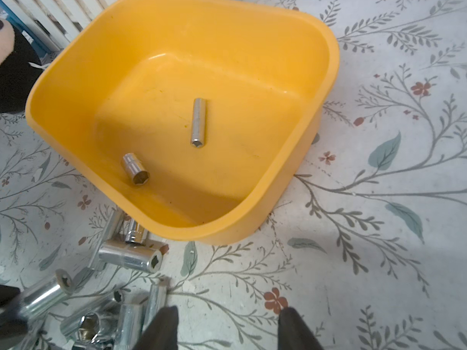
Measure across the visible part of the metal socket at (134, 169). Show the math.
Actual span ≈ 3.0 cm
Opposite edges: (125, 155), (144, 183)
Span in the image = √((144 − 125)² + (183 − 155)²) = 34 px
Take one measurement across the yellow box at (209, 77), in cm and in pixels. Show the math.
Actual span ≈ 16.5 cm
Opposite edges: (111, 199), (267, 6)
Span in the image = √((267 − 111)² + (199 − 6)²) = 248 px
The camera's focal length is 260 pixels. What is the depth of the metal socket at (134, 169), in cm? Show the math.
Depth = focal length × actual span / span in the image = 260 × 3.0 / 34 = 22.9 cm
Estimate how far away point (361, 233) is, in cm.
16.8
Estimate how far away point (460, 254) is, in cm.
14.8
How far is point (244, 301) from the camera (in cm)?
17.1
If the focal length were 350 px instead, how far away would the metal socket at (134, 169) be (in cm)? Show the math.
Depth = focal length × actual span / span in the image = 350 × 3.0 / 34 = 30.9 cm
